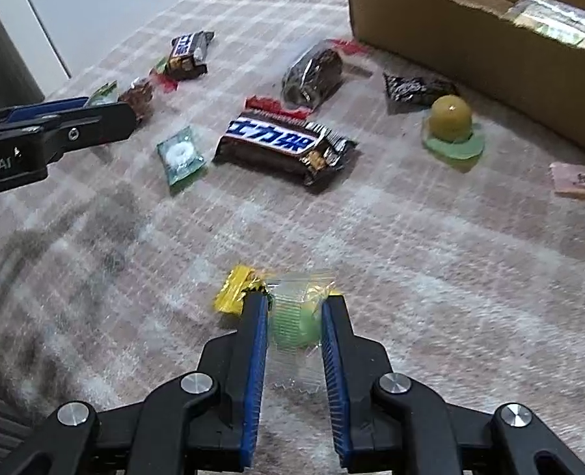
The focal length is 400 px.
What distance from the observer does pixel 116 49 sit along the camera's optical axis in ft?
1.25

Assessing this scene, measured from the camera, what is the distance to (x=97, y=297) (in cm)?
19.3

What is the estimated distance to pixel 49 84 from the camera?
1.177 ft

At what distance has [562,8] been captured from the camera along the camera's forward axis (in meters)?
0.21

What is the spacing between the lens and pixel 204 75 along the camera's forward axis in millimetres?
305

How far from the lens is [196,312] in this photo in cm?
17.9

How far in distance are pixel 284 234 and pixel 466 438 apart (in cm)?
14.3

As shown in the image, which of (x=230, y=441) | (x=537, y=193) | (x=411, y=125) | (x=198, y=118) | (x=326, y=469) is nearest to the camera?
(x=230, y=441)

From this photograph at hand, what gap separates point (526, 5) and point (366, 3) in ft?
0.41

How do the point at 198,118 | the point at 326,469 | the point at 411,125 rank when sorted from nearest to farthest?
the point at 326,469 → the point at 411,125 → the point at 198,118

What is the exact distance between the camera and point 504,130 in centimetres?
21.3

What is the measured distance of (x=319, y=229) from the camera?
0.638 feet

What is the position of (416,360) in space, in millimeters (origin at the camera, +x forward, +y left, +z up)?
(149, -49, -50)

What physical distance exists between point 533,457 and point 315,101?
23.5cm

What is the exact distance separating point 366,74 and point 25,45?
0.34m

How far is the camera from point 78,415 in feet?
0.21

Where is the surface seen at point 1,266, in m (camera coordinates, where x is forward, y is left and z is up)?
(0.221, 0.197, -0.024)

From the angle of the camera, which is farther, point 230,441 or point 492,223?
point 492,223

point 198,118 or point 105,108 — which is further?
point 198,118

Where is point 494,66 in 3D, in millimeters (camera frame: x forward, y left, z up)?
(206, -124, 102)

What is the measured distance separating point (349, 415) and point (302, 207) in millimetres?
142

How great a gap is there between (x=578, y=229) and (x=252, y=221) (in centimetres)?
17.0

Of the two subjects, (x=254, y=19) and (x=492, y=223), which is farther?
(x=254, y=19)
